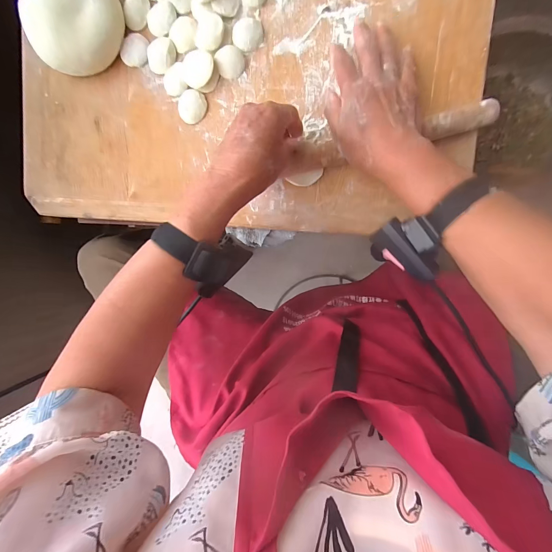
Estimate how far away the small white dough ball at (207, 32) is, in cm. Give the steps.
Opposite edges: (209, 12), (210, 52)
Physical size: about 5.0 cm
Apparent size = sqrt((210 - 209)^2 + (52 - 12)^2) = 40 px
Focal length: about 290 px
Distance = focal length * physical size / apparent size = 290 * 5.0 / 40 = 36.2 cm
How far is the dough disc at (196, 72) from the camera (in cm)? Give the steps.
Opposite edges: (197, 49), (197, 90)
Physical size: about 5.2 cm
Apparent size = 90 - 49 = 41 px
Distance = focal length * physical size / apparent size = 290 * 5.2 / 41 = 36.8 cm
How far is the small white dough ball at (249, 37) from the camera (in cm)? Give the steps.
Opposite edges: (247, 16), (247, 52)
Physical size: about 4.4 cm
Apparent size = 52 - 16 = 36 px
Distance = focal length * physical size / apparent size = 290 * 4.4 / 36 = 35.4 cm
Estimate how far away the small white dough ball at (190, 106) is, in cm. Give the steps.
Opposite edges: (192, 89), (192, 125)
Physical size: about 4.7 cm
Apparent size = 125 - 89 = 36 px
Distance = focal length * physical size / apparent size = 290 * 4.7 / 36 = 37.9 cm
